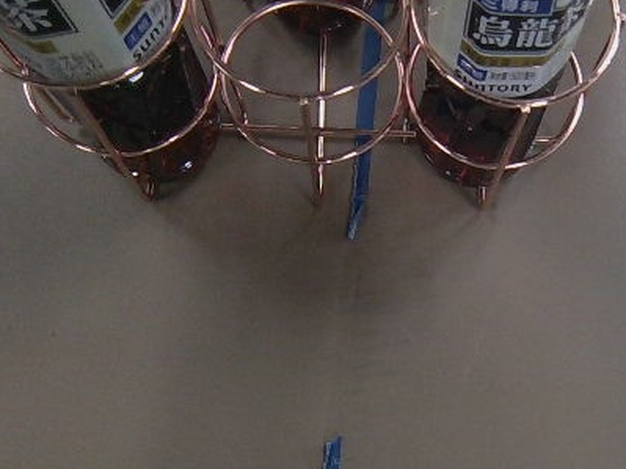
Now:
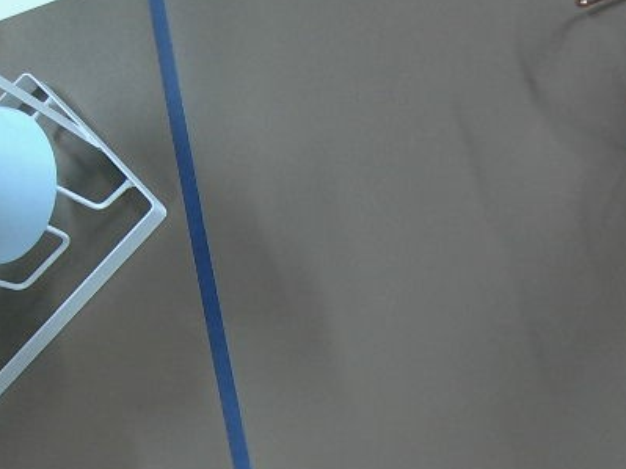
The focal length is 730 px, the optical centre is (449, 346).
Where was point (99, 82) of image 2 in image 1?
out of view
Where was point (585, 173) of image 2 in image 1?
[17, 124]
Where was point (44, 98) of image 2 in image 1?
out of view
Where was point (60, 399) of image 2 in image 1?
out of view
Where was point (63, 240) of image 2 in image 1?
out of view
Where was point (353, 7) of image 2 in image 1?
out of view
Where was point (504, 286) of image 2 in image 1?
out of view
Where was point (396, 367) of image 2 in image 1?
out of view
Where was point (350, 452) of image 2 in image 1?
out of view
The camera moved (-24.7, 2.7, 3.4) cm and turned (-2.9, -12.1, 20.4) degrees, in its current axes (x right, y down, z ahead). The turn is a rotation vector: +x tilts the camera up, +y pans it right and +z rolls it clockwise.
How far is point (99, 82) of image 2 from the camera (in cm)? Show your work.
Same point in image 1: out of view, so can't triangulate
Depth ≈ 44.6 cm
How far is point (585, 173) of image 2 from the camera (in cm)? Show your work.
Same point in image 1: (17, 124)
Lens distortion: small
Without the rotation = (17, 124) rotated by (2.9, 12.1, -20.4) degrees = (149, 234)
Parallax in x = 149 − 585 = -436 px
Pixels from centre = 149 − 449 = -300 px
Depth = (focal length × move right − pixels from centre × move ahead) ÷ parallax = (730 × (-24.7) − (-300) × 3.4) ÷ (-436) = (-18031 − (-1020)) ÷ (-436) = -17011 ÷ (-436) = 39.0 cm
